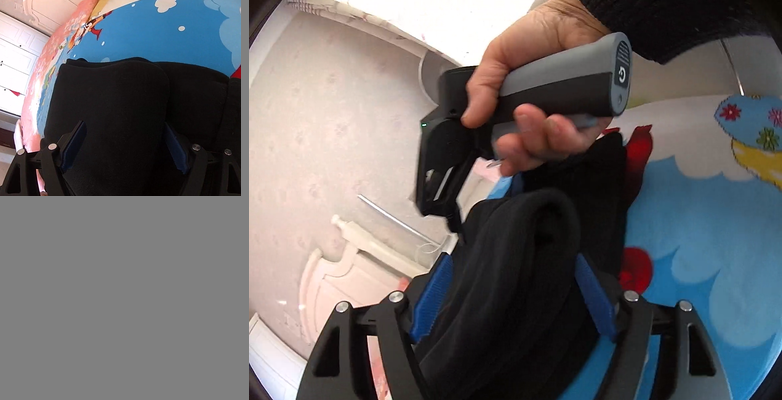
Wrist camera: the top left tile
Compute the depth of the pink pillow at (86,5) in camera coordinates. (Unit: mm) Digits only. 532
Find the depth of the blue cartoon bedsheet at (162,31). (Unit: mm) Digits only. 178
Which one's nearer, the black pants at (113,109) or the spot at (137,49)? black pants at (113,109)
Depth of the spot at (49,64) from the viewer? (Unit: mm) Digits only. 748
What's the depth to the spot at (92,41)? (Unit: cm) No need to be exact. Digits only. 34
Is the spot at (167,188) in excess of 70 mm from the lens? Yes.
